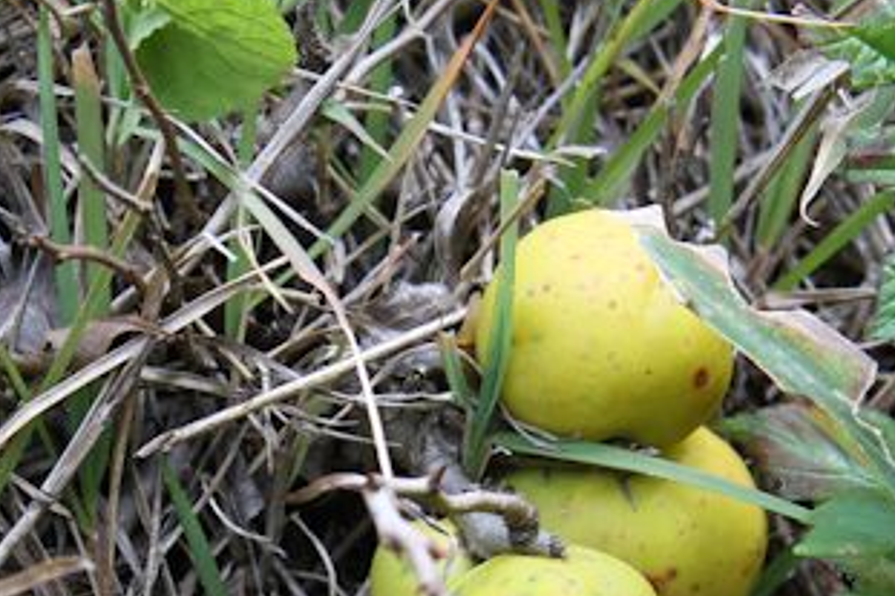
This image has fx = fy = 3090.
Operator: How long is the small branch fork at (453, 505), measured along its longest visible side?
Robot: approx. 1.7 inches
Operator: need width of the small branch fork at (453, 505)
Robot: approx. 0.8 inches
